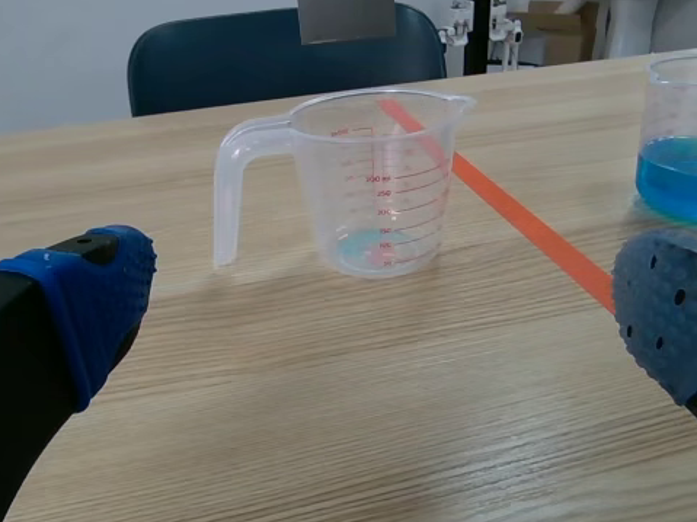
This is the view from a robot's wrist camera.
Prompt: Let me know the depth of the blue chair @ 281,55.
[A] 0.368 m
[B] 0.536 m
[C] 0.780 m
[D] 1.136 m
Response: C

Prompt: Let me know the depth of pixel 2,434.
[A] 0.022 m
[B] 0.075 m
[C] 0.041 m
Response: B

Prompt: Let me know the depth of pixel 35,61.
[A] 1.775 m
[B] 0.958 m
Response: B

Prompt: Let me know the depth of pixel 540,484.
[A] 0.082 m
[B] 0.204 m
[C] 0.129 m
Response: B

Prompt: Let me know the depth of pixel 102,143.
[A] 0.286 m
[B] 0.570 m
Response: B

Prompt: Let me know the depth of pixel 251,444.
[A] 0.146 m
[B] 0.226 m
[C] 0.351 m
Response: B

